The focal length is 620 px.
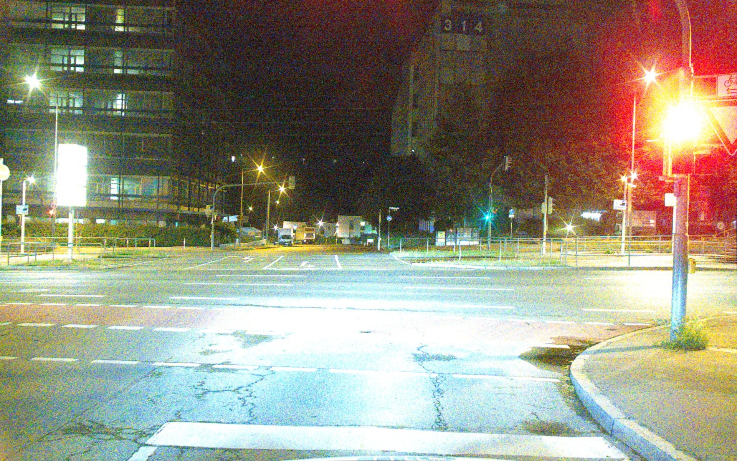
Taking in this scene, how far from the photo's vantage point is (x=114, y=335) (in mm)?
8771

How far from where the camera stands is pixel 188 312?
37.2 ft

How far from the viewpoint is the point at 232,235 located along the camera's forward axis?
6822 centimetres

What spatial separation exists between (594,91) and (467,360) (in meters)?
47.7

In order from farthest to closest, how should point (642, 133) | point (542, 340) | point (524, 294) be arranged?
point (642, 133) → point (524, 294) → point (542, 340)

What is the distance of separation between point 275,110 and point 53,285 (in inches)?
528

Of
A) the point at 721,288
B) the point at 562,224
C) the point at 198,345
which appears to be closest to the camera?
the point at 198,345

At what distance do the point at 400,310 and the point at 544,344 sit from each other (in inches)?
152

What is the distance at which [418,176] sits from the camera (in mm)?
58433

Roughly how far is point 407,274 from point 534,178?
4474 cm

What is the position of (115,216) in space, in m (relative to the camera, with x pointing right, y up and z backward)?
(-24.70, 0.94, -59.05)

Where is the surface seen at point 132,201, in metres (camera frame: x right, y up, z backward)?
(-23.00, 2.29, -58.89)

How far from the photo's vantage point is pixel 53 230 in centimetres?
5358

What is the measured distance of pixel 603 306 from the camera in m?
13.6

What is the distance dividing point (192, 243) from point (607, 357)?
5169 centimetres

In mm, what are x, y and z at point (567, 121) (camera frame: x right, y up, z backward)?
(16415, 8455, -52578)

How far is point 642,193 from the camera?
4986 centimetres

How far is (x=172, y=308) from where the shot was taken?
11765 millimetres

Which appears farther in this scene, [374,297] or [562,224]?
[562,224]

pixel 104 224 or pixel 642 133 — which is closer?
pixel 642 133

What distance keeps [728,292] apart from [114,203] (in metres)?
54.7

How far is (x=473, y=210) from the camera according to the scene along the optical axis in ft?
170

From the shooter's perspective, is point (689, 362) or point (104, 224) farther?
point (104, 224)
